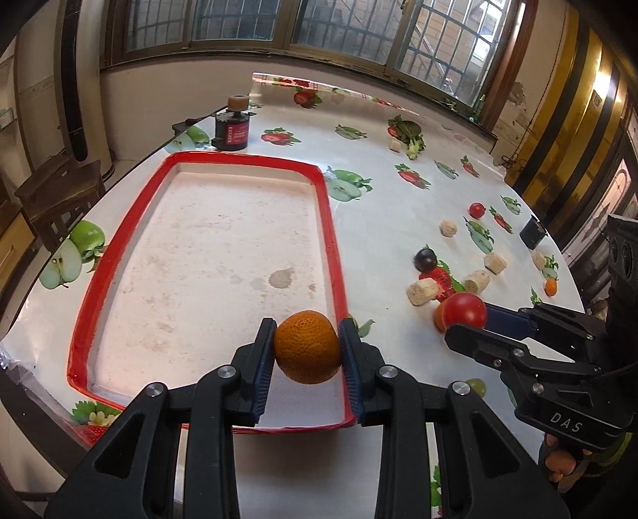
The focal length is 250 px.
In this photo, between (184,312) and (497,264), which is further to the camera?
(497,264)

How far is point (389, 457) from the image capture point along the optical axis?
4.4 cm

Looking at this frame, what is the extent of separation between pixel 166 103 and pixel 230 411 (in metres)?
1.828

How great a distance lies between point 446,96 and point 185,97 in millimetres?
1624

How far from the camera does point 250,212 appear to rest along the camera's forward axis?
0.267 meters

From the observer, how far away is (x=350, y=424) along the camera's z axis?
12.5 centimetres

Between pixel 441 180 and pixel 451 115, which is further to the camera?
pixel 451 115

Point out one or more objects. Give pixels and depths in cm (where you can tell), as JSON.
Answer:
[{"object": "dark jar", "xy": [232, 129], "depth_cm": 33.0}, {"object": "small orange fruit", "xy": [551, 286]}, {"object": "table", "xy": [383, 208], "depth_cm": 33.4}, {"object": "tomato", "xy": [465, 310], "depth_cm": 12.9}]

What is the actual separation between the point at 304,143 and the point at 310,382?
0.419 metres

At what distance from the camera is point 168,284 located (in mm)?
190

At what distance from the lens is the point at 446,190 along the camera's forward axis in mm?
440

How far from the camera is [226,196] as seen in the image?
0.276m

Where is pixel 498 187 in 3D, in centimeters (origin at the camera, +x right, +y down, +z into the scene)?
(62.6, -24.2, 59.5)

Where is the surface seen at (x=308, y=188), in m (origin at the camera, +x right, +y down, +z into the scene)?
(0.002, -0.099, 0.321)

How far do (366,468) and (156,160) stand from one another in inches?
16.44

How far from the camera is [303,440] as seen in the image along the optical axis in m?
0.137

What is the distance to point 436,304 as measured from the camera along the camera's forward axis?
0.792ft

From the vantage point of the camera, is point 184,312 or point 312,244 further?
point 312,244
